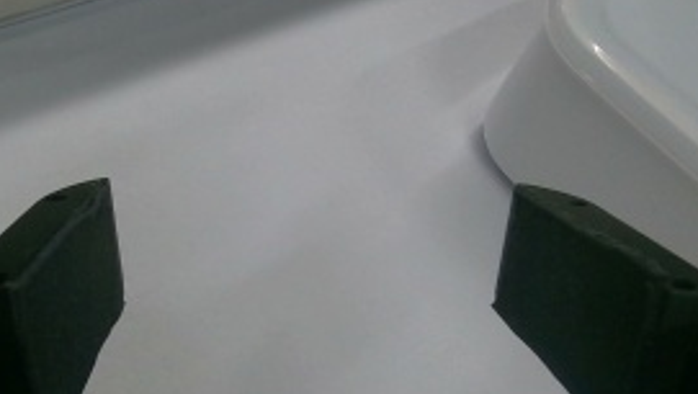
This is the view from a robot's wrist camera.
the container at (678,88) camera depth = 16.6 centimetres
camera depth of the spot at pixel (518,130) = 20.3 centimetres
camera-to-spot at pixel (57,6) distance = 20.8 centimetres
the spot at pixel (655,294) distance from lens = 7.8 centimetres
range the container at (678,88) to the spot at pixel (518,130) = 4.9 centimetres
